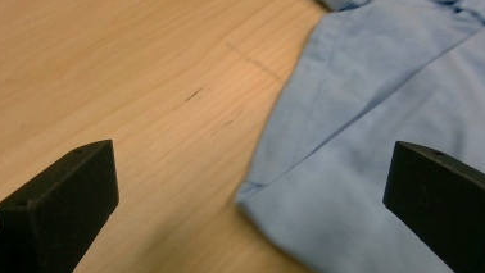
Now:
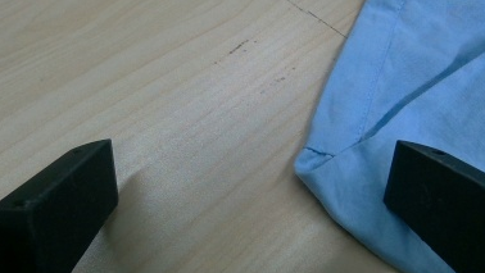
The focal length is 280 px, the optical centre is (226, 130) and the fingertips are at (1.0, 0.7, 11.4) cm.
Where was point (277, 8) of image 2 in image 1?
[229, 58]
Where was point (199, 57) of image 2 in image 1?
[160, 104]
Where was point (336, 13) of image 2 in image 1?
[278, 62]
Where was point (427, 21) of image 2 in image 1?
[350, 69]
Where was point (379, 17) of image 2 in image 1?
[311, 66]
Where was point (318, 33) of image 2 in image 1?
[263, 81]
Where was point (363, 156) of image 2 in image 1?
[292, 187]
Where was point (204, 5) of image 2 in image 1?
[166, 57]
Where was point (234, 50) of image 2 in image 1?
[190, 97]
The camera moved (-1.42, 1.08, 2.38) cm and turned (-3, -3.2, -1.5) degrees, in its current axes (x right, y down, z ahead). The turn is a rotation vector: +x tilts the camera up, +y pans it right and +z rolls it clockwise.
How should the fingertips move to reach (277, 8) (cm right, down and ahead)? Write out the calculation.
Same point in image 1: (229, 58)
Lens distortion: small
Corrected for the turn = (229, 58) rotated by (3, 3.2, 1.5) degrees = (247, 42)
Shift in y = 42 - 8 = 34 px
Pixels from centre = 42 - 130 = -88 px
Depth = (focal length * move down - pixels from centre * move ahead) / shift = (280 * 1.08 - (-88) * 2.38) / 34 = (302.4 - (-209.44)) / 34 = 511.84 / 34 = 15.1 cm
Right of the camera = (x - centre x) * depth / focal length = (277 - 226) * 15.1 / 280 = 2.8 cm
Down from the camera = (y - centre y) * depth / focal length = (8 - 130) * 15.1 / 280 = -6.6 cm
Offset = (right, down, depth) - fingertips = (2.8, -6.6, 15.1) - (1.0, 0.7, 11.4) = (1.8, -7.3, 3.7) cm
Would closing now pinch that exact spot? no
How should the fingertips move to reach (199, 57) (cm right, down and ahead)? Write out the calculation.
Same point in image 1: (160, 104)
Lens distortion: small
Corrected for the turn = (160, 104) rotated by (3, 3.2, 1.5) degrees = (177, 88)
Shift in y = 88 - 57 = 31 px
Pixels from centre = 88 - 130 = -42 px
Depth = (focal length * move down - pixels from centre * move ahead) / shift = (280 * 1.08 - (-42) * 2.38) / 31 = (302.4 - (-99.96)) / 31 = 402.36 / 31 = 13.0 cm
Right of the camera = (x - centre x) * depth / focal length = (199 - 226) * 13.0 / 280 = -1.3 cm
Down from the camera = (y - centre y) * depth / focal length = (57 - 130) * 13.0 / 280 = -3.4 cm
Offset = (right, down, depth) - fingertips = (-1.3, -3.4, 13.0) - (1.0, 0.7, 11.4) = (-2.3, -4.1, 1.6) cm
Would closing now pinch that exact spot? no
